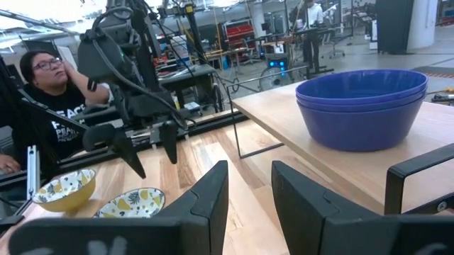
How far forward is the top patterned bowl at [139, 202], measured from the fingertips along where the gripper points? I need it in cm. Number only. 25.1
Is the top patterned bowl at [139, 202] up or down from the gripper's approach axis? down
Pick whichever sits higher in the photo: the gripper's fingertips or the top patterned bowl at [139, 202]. the gripper's fingertips
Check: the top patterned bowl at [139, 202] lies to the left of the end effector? yep
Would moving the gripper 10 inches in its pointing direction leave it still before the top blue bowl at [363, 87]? nope
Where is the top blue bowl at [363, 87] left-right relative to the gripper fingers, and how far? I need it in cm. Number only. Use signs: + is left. -15.5
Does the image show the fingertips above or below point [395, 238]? above
